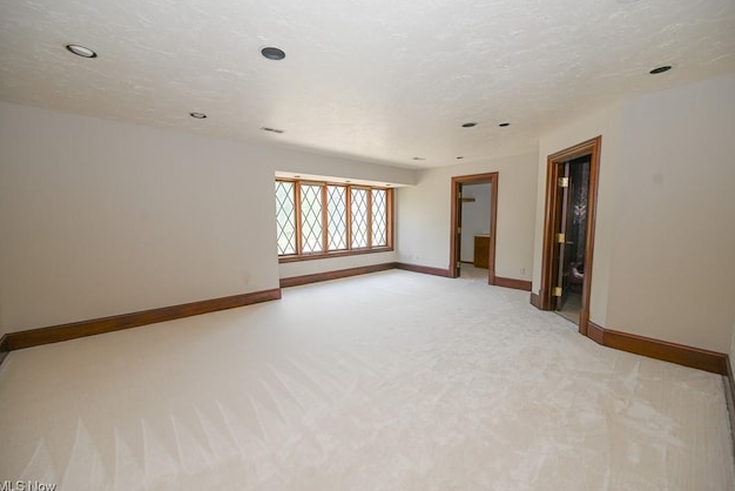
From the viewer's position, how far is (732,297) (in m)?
2.16

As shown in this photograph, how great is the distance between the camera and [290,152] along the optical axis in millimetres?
4321

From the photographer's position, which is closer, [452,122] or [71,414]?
[71,414]

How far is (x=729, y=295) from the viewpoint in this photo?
2.16 metres

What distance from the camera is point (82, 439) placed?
1609mm

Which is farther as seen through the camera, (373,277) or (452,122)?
(373,277)

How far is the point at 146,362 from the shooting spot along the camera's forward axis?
246 cm

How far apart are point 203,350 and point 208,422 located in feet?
3.51

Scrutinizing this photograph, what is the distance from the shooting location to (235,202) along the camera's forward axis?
3.89 metres

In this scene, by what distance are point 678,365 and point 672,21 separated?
2391 millimetres

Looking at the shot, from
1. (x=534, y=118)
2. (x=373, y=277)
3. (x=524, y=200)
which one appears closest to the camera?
(x=534, y=118)

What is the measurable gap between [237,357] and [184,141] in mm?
2519

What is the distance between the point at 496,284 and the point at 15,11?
18.1 feet

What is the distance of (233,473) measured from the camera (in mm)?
1396

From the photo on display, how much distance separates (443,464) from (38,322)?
3633 mm

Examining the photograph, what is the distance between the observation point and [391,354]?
2.56 metres

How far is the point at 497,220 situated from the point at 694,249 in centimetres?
281

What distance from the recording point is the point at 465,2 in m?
1.33

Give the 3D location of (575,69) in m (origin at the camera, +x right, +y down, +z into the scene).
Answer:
(1.35, -1.14, 1.94)

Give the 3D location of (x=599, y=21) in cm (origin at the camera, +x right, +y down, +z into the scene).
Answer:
(113, -109, 146)

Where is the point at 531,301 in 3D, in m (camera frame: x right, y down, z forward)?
(2.18, 0.74, 3.98)

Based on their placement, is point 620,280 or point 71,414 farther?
point 620,280

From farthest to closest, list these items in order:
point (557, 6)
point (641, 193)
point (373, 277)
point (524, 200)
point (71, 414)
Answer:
point (373, 277) → point (524, 200) → point (641, 193) → point (71, 414) → point (557, 6)
